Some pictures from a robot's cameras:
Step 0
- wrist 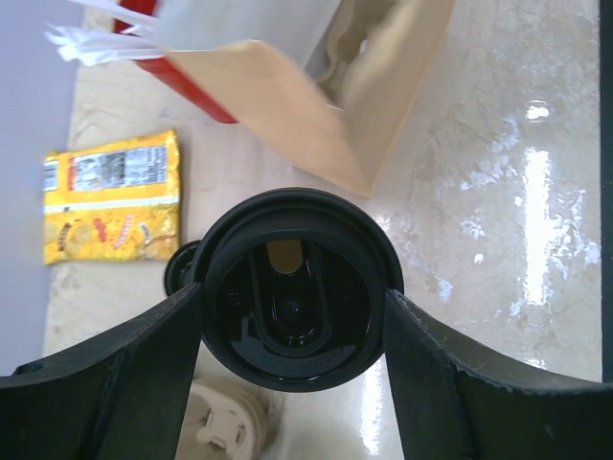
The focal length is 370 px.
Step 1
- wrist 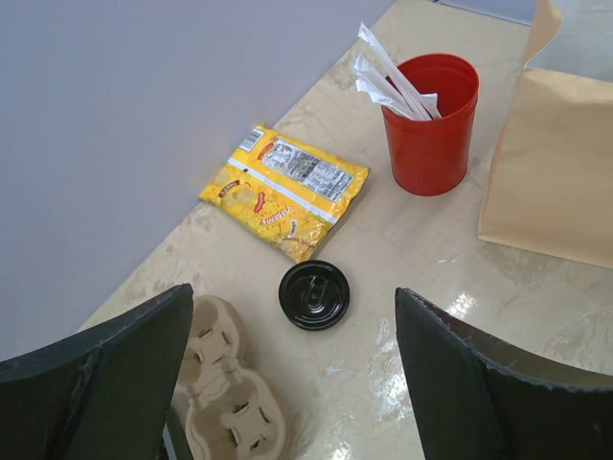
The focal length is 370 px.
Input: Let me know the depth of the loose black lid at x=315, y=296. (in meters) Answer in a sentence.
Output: The distance between the lens and the loose black lid at x=315, y=296 is 0.484m.
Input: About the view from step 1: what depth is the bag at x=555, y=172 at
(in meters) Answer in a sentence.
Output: Measured from the camera, the bag at x=555, y=172 is 0.320m away.
